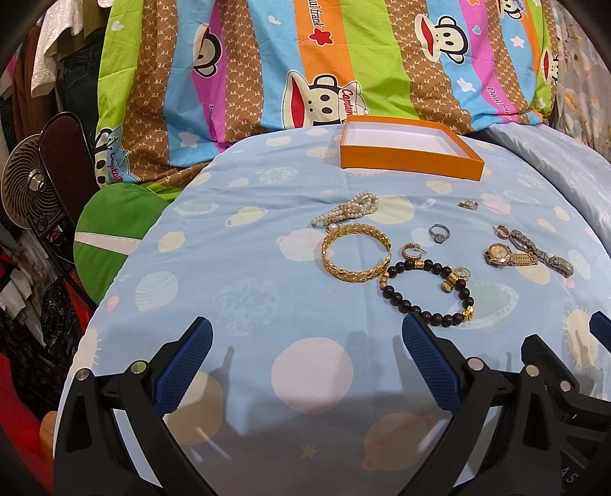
Check whether the distance from the camera to the green cushion near [111, 237] exceeds 70 centimetres. Reply YES or NO. NO
What depth does the camera see the striped cartoon-monkey quilt near [305, 57] at (centimetres)? Digits only. 45.2
How much distance separates the camera from the spot at pixel [364, 399] (centimetres)? Digits only. 10.6
In this image, which is closer: the light blue planet-print bed sheet near [237, 289] or the spot at pixel [131, 139]? light blue planet-print bed sheet near [237, 289]
Less than 10 centimetres between the lens and the spot at pixel [448, 361]? Reply YES or NO. YES
what is distance of the spot at pixel [280, 308] to the camera
(in centimetres) Digits only. 15.8
Along the viewing direction, how far away is the spot at pixel [276, 443] (centimetres)? Digits only. 9.2
From the camera, how far is the spot at pixel [333, 438] (centimetres)? Digits only. 9.2
